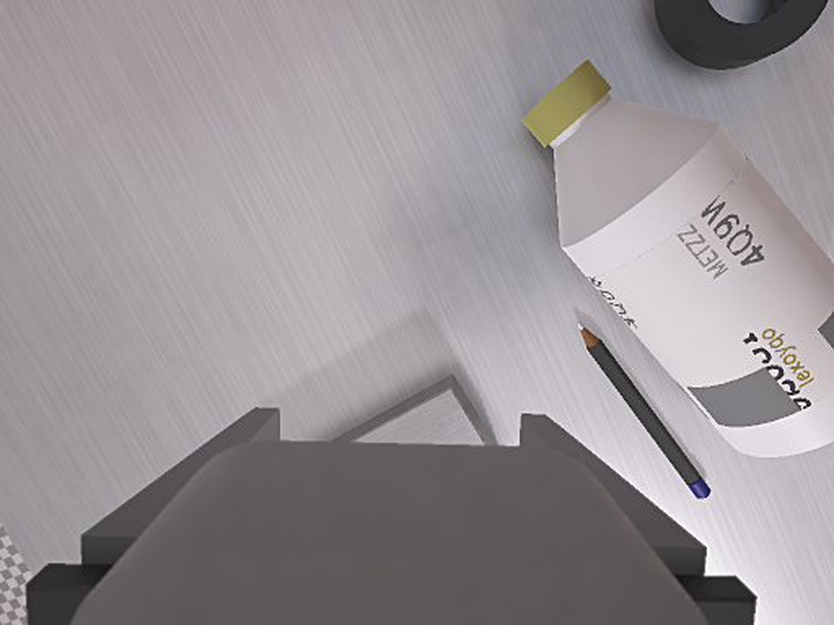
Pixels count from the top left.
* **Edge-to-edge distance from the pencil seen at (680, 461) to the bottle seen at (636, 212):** 20 mm
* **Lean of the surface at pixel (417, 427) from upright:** 90°
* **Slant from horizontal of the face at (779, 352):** 8°
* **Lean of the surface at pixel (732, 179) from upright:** 55°
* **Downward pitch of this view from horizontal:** 77°
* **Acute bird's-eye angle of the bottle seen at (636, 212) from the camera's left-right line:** 48°
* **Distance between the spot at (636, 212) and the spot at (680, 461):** 132 mm
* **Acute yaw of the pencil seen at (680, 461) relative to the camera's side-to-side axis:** 53°
